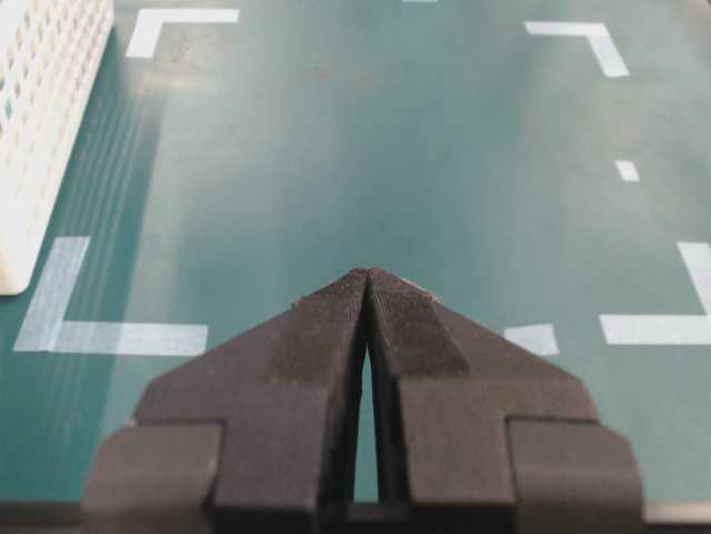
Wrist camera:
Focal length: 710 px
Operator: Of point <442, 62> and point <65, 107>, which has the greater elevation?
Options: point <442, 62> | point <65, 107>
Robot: point <65, 107>
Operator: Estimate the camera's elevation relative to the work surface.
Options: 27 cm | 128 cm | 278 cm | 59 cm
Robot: 27 cm
